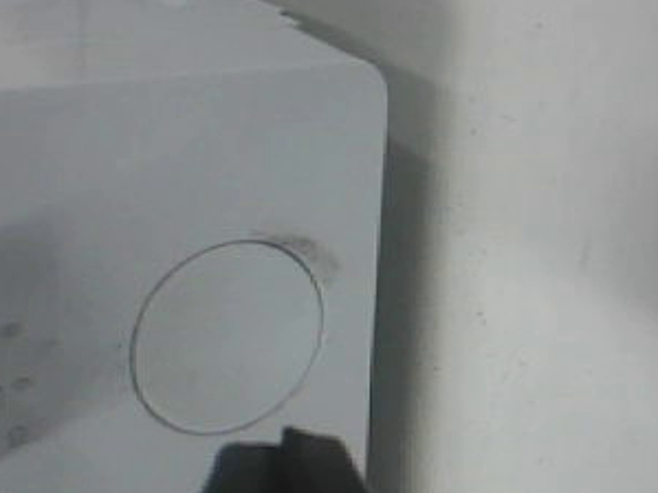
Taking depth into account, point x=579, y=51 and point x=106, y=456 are 0.101 m apart.
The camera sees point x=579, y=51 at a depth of 0.168 m.
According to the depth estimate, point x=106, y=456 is 0.185 m from the camera.
